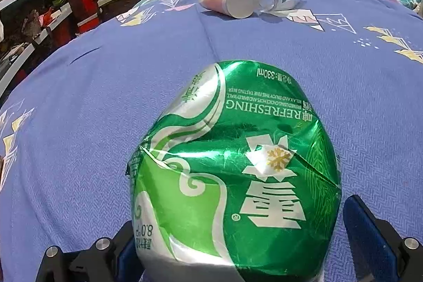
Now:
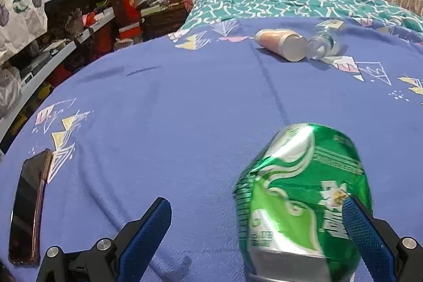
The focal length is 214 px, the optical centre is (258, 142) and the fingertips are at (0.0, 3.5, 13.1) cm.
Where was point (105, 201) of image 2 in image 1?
[32, 200]
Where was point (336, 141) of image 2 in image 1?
[261, 76]
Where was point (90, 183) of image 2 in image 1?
[23, 183]
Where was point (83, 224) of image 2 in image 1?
[22, 229]
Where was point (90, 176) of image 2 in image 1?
[24, 175]
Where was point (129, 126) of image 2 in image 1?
[61, 113]
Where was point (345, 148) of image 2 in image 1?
[278, 85]
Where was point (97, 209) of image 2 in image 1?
[31, 210]
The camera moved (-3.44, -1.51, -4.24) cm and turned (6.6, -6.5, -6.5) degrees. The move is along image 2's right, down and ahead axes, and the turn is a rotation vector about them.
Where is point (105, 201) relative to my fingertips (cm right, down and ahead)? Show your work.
Match in image 1: (32, 200)
Lens distortion: too large to triangulate
Estimated depth ≈ 15.4 cm
Right of the camera ≈ -14.2 cm
Down from the camera ≈ 5.5 cm
Offset = (right, down, depth) − fingertips = (-14.2, 5.5, 15.4) − (0.0, 3.5, 13.1) = (-14.2, 2.0, 2.3) cm
Between the fingers? no
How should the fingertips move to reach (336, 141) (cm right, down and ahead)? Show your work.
Match in image 1: (261, 76)
Lens distortion: small
Without the rotation = (261, 76) rotated by (-6.6, 6.5, 6.5) degrees = (291, 104)
Parallax in x = 291 − 336 = -45 px
Pixels from centre = 291 − 258 = 33 px
Depth = (focal length × move right − pixels from centre × move ahead) / parallax = (214 × (-3.44) − 33 × (-4.24)) / (-45) = (-736.16 − (-139.92)) / (-45) = -596.24 / (-45) = 13.2 cm
Right of the camera ≈ 5.0 cm
Down from the camera ≈ -0.1 cm
Offset = (right, down, depth) − fingertips = (5.0, -0.1, 13.2) − (0.0, 3.5, 13.1) = (5.0, -3.6, 0.1) cm
Between the fingers? no
